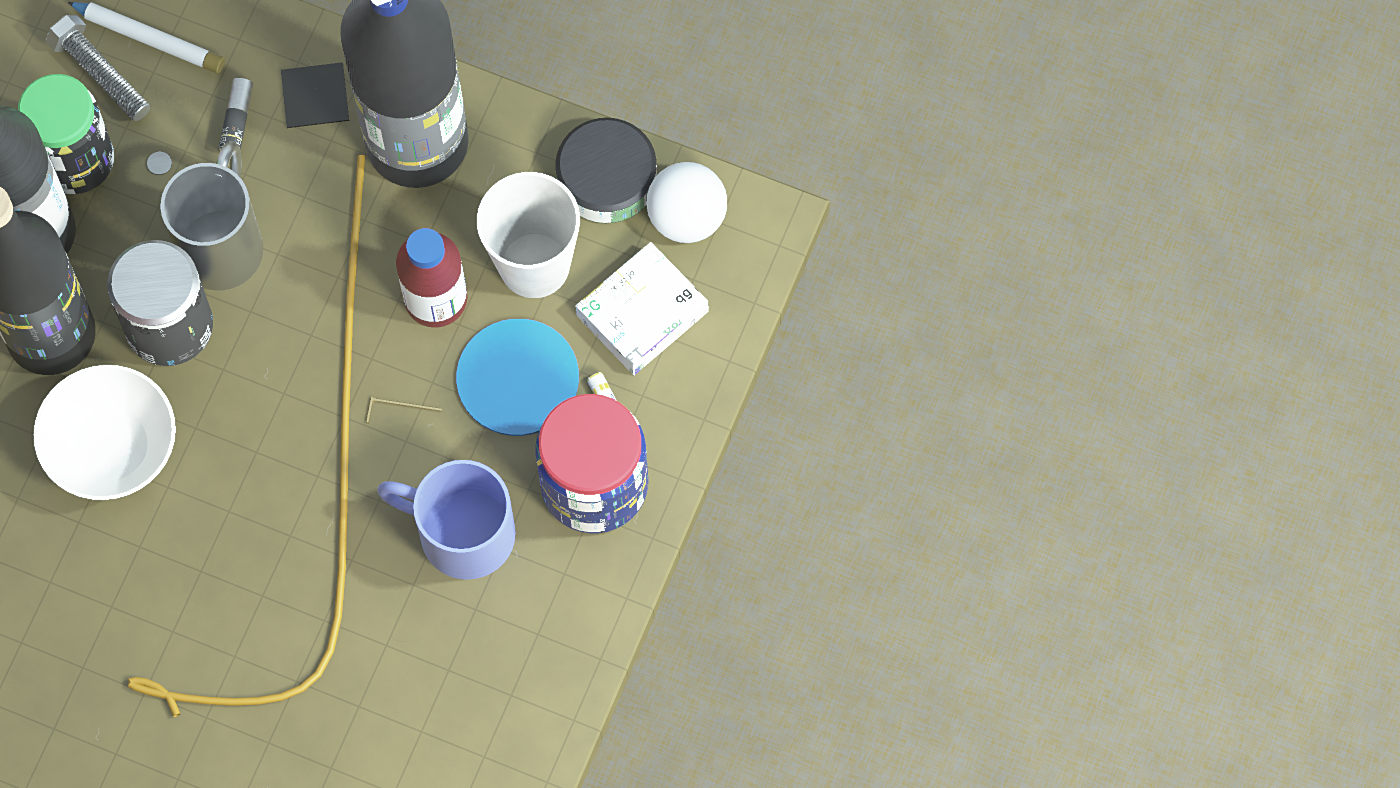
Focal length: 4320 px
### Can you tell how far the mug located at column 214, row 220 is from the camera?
11.9 feet.

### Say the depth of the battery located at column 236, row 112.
12.0 feet.

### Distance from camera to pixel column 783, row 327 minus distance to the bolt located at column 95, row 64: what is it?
2.1 feet.

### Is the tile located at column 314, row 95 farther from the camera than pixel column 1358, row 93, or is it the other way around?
Pixel column 1358, row 93.

